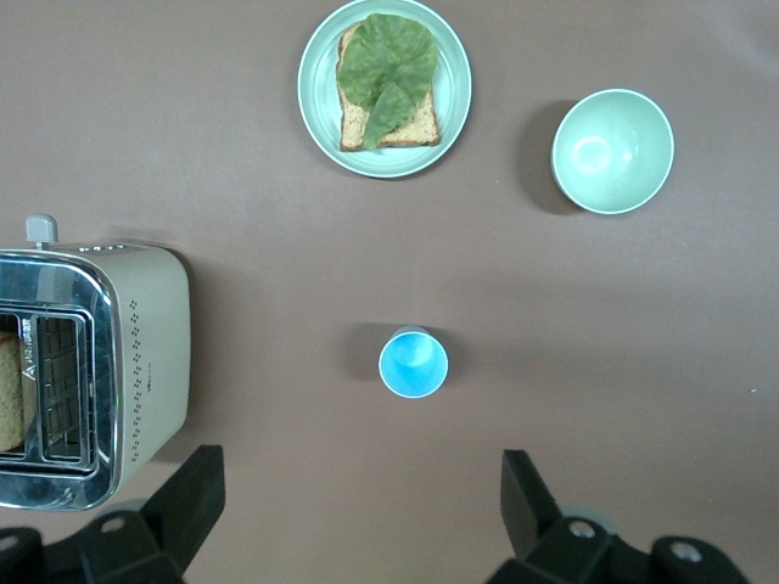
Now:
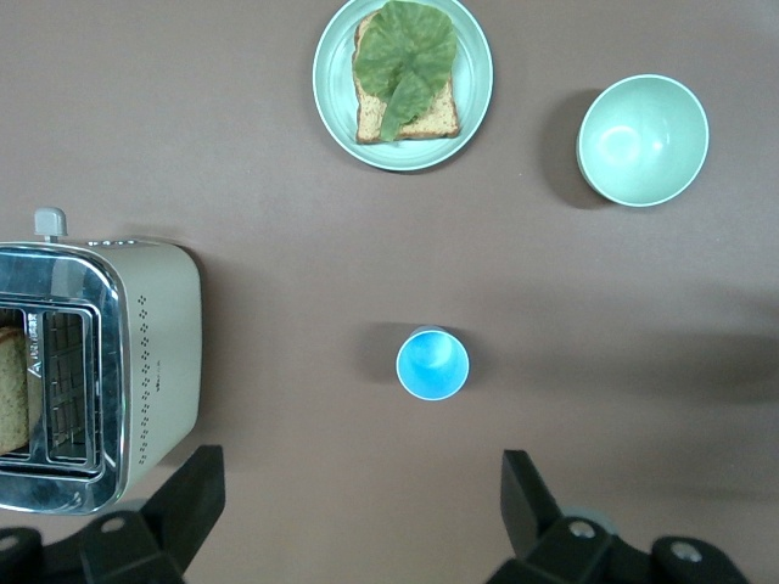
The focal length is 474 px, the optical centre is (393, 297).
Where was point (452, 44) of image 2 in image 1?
[432, 56]
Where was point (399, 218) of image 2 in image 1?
[382, 222]
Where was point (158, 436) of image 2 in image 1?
[150, 434]
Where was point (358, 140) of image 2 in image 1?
[342, 148]
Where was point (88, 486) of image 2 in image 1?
[82, 483]
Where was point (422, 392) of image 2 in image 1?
[404, 390]
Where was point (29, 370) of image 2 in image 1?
[24, 373]
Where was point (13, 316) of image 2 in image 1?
[7, 322]
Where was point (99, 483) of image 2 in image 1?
[93, 480]
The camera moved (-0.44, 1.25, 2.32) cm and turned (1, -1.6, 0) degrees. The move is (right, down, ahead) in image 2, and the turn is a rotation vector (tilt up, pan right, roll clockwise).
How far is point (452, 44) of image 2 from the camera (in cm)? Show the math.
Match in image 1: (432, 56)
Lens distortion: small
Corrected for the turn = (432, 56) rotated by (-1, 1.6, 0) degrees = (445, 66)
Disparity in y = 66 - 44 = 22 px
Pixels from centre = 66 - 297 = -231 px
Depth = (focal length * move down - pixels from centre * move ahead) / disparity = (474 * 1.25 - (-231) * 2.32) / 22 = (592.5 - (-535.92)) / 22 = 1128.42 / 22 = 51.3 cm
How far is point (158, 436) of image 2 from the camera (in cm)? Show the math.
Match in image 1: (150, 434)
Lens distortion: small
Corrected for the turn = (150, 434) rotated by (-1, 1.6, 0) degrees = (165, 441)
Disparity in x = 165 - 158 = 7 px, too small to triangulate
Depth ~ 48.8 cm
